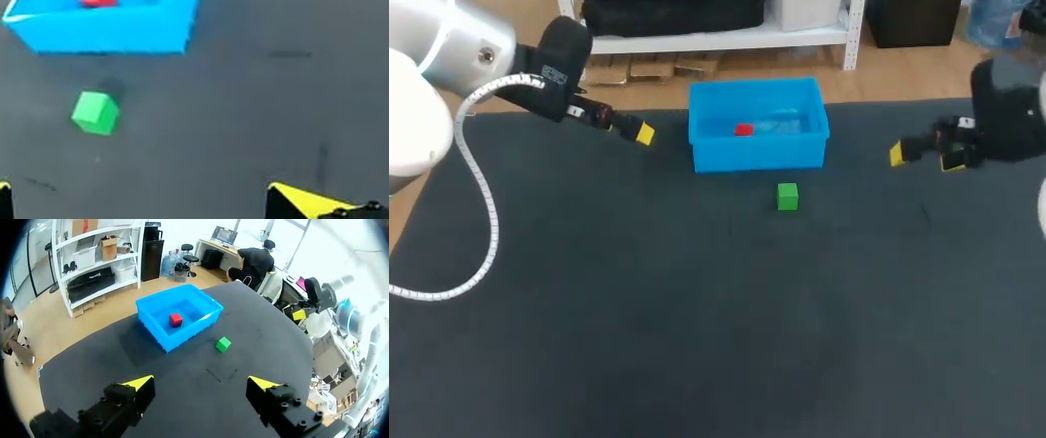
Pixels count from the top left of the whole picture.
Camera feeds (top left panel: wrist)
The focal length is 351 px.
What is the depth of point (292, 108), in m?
0.278
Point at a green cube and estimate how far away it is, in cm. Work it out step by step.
Pixel: (96, 110)
Edges: (74, 106), (117, 118)
Apparent size = √((117 - 74)² + (118 - 106)²) = 45 px
True size ≈ 4.3 cm
Depth = focal length × true size / apparent size = 351 × 4.3 / 45 = 33.5 cm
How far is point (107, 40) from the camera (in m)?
0.376
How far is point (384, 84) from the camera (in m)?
0.252
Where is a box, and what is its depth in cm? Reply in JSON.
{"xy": [113, 32], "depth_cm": 35.7}
